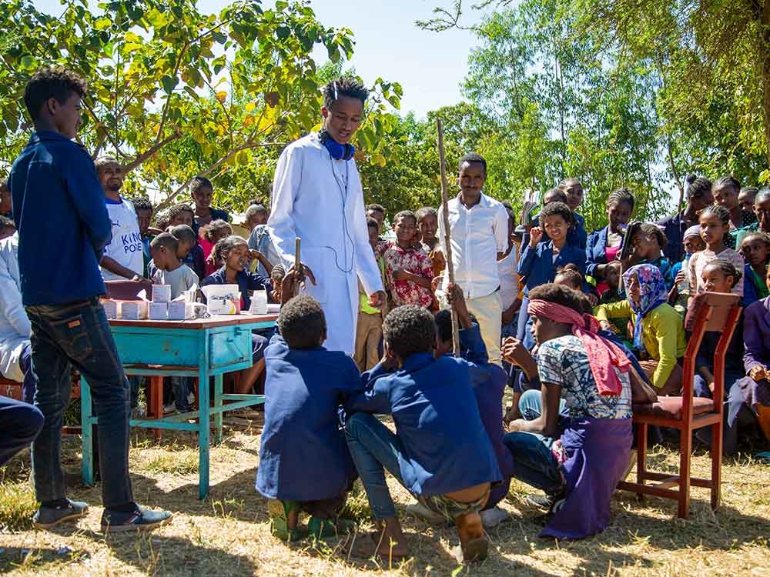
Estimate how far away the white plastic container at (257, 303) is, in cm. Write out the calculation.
Edges: (258, 290), (258, 314)
True size ~ 16.3 cm
Size in pixels = 314 - 290 = 24 px
Focal length ~ 790 px
Distance = focal length * true size / size in pixels = 790 * 16.3 / 24 = 536.5 cm
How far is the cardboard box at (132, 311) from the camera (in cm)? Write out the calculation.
Edges: (120, 310), (147, 310)
True size ~ 15.9 cm
Size in pixels = 147 - 120 = 27 px
Distance = focal length * true size / size in pixels = 790 * 15.9 / 27 = 465.2 cm
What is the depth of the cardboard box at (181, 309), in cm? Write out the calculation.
Edges: (167, 310), (194, 310)
True size ~ 15.2 cm
Size in pixels = 194 - 167 = 27 px
Distance = focal length * true size / size in pixels = 790 * 15.2 / 27 = 444.7 cm
